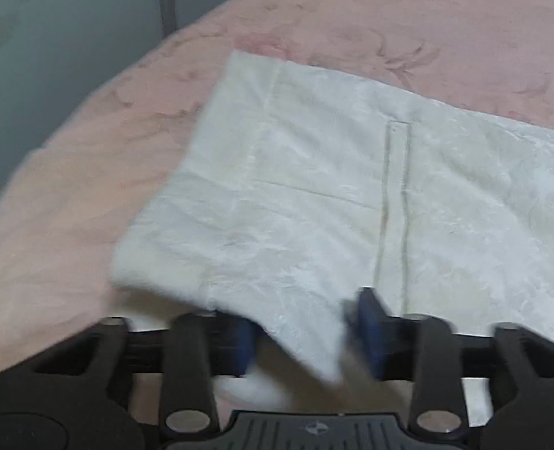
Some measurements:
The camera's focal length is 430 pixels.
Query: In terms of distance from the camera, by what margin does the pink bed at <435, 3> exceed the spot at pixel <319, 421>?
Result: About 41.7 cm.
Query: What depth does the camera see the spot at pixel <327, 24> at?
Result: About 39.9 cm.
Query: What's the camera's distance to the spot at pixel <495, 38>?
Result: About 42.4 cm.
